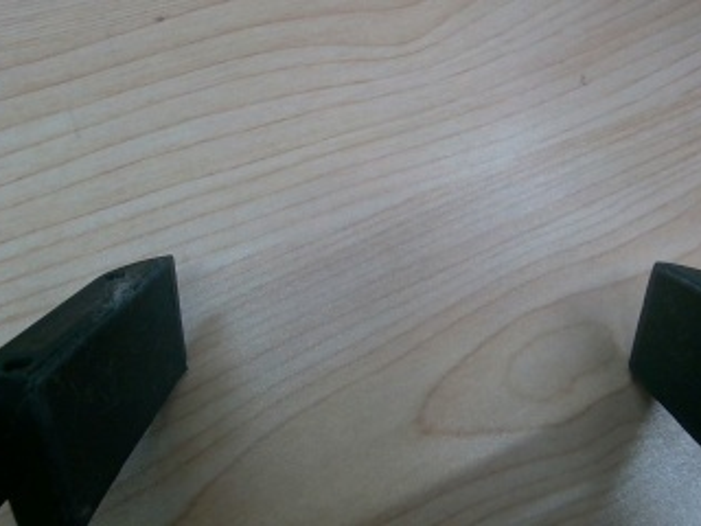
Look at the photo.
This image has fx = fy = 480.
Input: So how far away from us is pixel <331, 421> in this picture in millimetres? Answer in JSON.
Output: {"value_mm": 93}
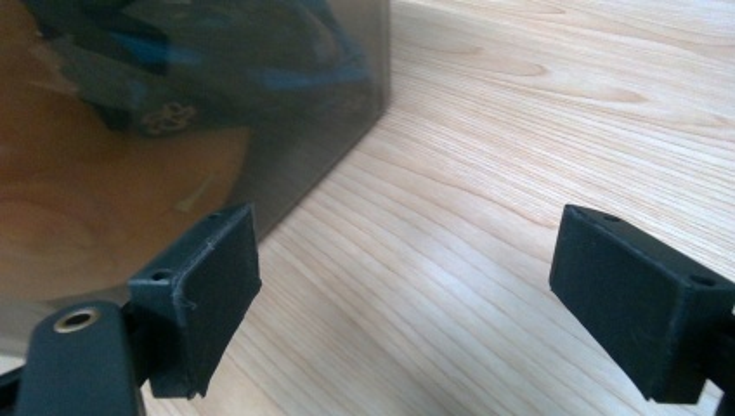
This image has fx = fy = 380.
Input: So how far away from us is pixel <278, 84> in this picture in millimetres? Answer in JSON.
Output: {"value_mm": 151}
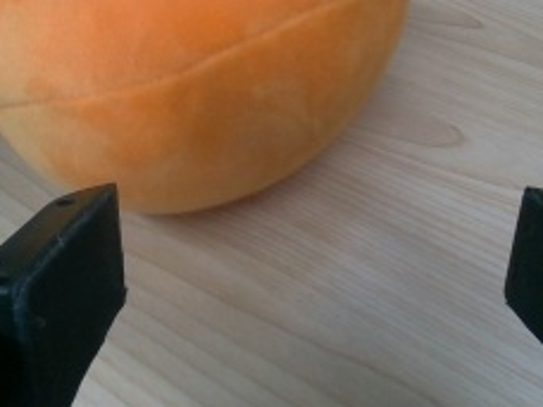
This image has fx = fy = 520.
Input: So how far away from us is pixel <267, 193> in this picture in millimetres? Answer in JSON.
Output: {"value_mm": 197}
